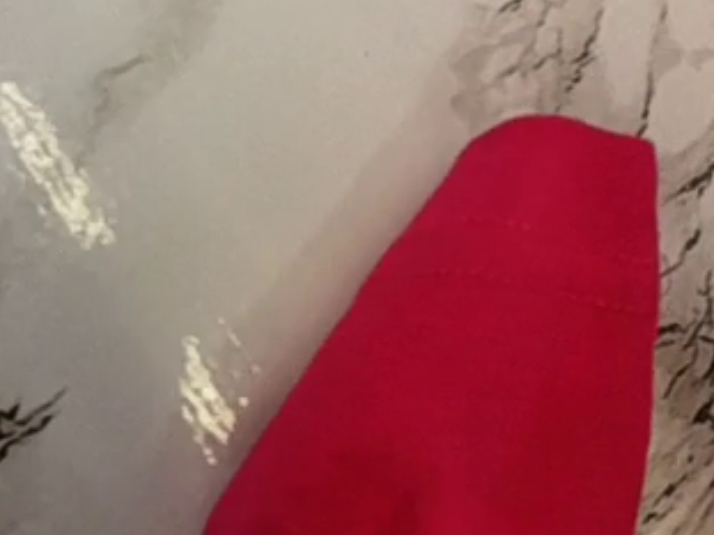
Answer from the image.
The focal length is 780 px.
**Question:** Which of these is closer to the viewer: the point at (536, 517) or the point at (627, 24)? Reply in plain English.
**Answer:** The point at (536, 517) is nearer the lens.

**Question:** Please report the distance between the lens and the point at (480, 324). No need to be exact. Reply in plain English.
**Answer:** I'd say 95 millimetres.

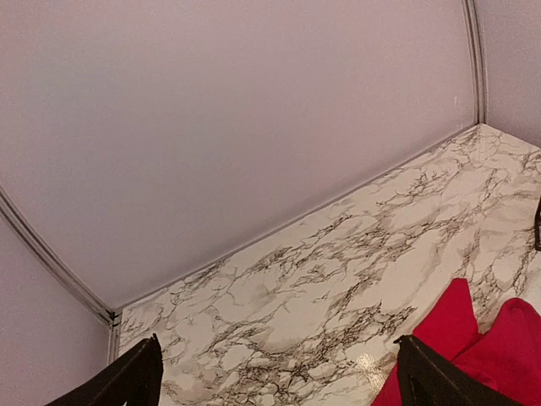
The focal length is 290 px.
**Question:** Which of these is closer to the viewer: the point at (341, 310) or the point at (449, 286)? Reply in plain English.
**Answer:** The point at (449, 286) is nearer the lens.

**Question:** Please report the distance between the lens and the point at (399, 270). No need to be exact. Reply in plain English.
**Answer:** I'd say 439 millimetres.

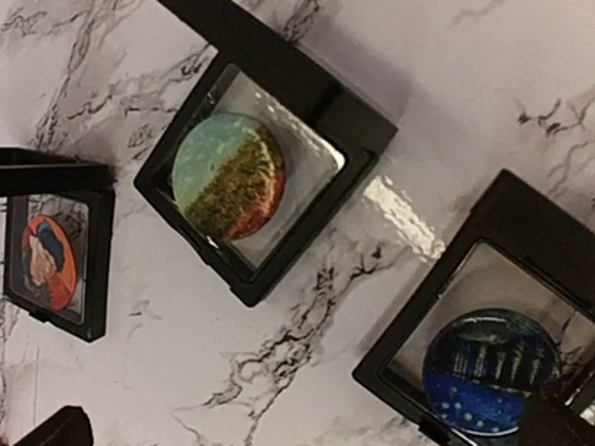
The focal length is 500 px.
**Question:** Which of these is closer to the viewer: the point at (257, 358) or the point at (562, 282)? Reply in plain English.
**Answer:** The point at (562, 282) is nearer the lens.

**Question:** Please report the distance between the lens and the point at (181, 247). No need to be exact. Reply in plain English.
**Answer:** I'd say 195 millimetres.

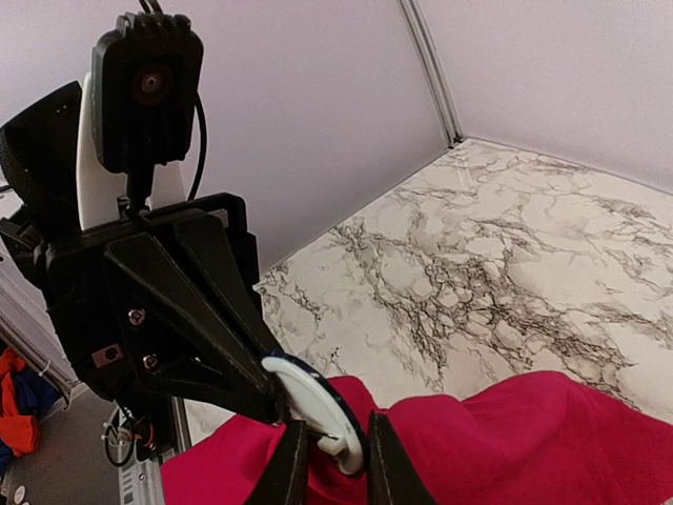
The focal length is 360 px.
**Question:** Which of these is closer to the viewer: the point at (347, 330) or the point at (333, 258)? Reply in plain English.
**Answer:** The point at (347, 330) is nearer the lens.

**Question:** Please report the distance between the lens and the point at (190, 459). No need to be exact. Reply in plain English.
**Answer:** I'd say 364 millimetres.

